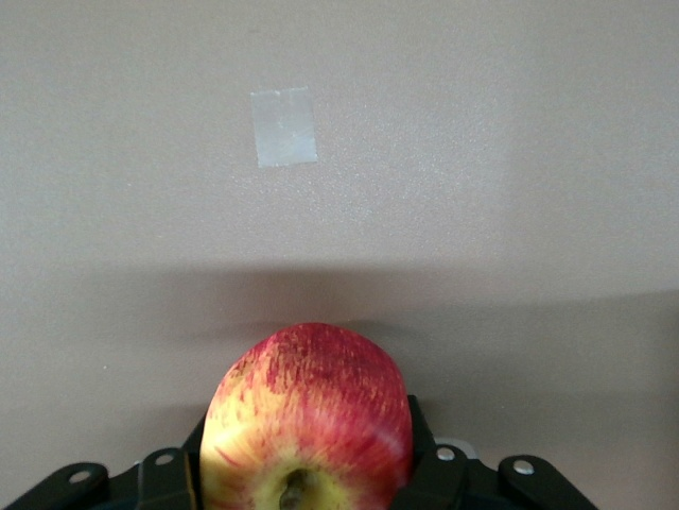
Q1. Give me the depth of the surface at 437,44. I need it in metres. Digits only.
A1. 0.161

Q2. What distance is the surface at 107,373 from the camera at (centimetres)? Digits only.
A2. 16.3

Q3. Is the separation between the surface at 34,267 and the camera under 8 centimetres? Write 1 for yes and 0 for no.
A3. 0

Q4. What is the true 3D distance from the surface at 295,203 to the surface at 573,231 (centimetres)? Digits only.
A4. 11.5

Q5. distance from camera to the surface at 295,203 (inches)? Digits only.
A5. 6.4

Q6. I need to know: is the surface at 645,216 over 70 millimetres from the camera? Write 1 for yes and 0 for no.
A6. 1

